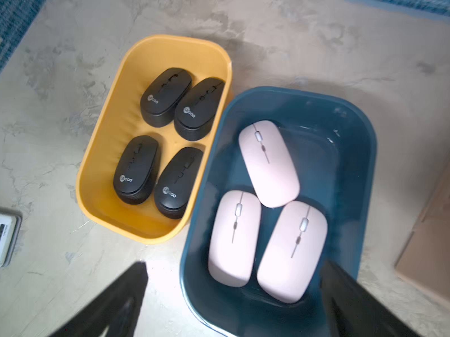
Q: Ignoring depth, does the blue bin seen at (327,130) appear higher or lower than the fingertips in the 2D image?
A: In the 2D image, the blue bin seen at (327,130) appears higher than the fingertips.
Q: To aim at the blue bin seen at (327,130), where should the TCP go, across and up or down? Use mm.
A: Move the gripper 122 millimetres to the right and 17 millimetres up.
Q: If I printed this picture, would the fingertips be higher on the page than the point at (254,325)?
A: Yes.
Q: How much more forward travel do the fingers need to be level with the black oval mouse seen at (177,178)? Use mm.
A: Estimated 157 millimetres.
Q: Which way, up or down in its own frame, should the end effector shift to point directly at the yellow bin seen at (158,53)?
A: To aim directly at the yellow bin seen at (158,53), the end effector must shift, in its own frame, up.
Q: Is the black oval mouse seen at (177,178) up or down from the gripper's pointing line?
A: In the tool frame, the vertical direction toward the black oval mouse seen at (177,178) is down.
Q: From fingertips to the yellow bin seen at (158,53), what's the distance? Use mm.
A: 299 millimetres in a straight line.
